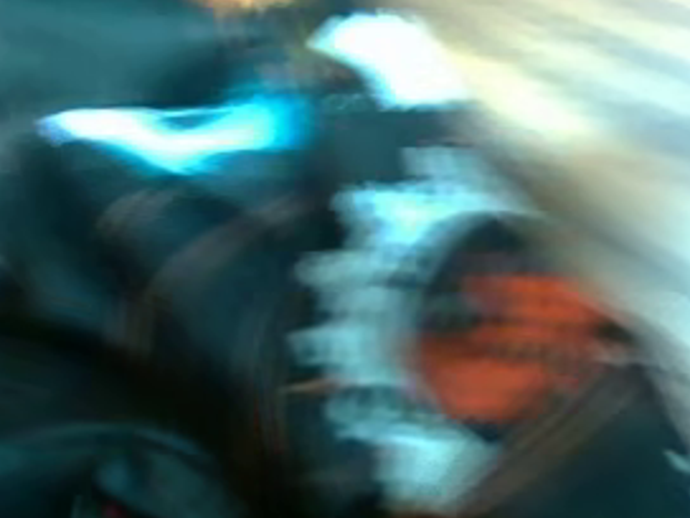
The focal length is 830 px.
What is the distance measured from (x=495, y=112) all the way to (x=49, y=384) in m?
0.078

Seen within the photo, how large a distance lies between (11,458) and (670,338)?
94mm

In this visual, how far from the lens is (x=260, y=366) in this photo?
0.378ft

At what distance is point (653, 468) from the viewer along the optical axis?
0.113m

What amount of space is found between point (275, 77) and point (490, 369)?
0.180 ft

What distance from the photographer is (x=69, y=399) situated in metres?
0.115

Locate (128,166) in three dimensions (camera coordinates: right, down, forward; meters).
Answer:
(-0.034, -0.015, 0.126)

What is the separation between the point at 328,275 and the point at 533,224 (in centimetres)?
3.2

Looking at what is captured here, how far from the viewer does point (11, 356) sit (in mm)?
119

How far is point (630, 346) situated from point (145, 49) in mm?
87

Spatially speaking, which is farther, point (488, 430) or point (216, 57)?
point (216, 57)

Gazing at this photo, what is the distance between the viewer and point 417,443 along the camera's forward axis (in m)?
0.111

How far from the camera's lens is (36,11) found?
5.40 inches

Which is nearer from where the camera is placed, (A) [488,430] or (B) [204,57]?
(A) [488,430]

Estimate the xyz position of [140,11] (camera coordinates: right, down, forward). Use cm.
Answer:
(-3.4, -4.2, 13.5)

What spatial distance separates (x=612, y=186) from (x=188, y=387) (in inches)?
2.66

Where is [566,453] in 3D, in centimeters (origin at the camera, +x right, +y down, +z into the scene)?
(2.8, 2.5, 11.1)

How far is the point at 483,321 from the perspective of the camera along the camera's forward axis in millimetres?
114

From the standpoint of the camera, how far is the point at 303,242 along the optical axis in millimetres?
119

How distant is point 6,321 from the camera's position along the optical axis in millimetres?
121
